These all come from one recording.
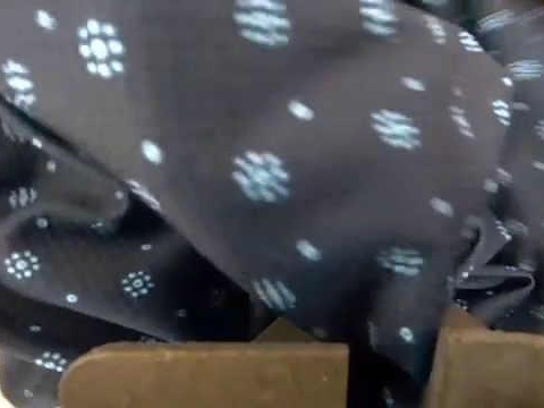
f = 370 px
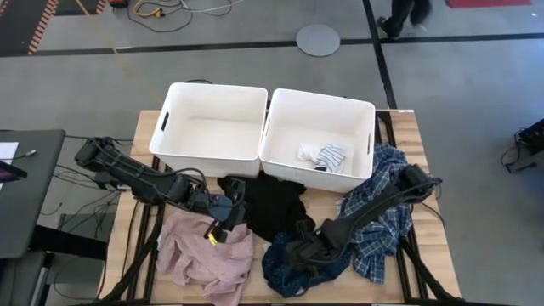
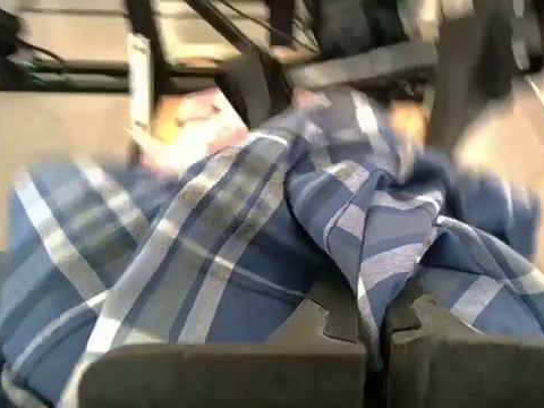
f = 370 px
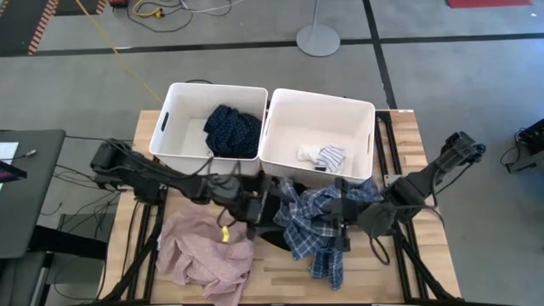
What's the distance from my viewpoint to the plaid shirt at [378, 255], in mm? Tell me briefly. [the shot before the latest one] Depth: 84 millimetres.
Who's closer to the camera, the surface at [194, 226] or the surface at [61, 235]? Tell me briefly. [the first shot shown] Going with the surface at [194, 226].
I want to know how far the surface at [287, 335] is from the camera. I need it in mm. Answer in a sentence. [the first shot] Its depth is about 60 millimetres.
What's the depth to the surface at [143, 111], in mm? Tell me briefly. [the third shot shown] Somewhere near 602 millimetres.
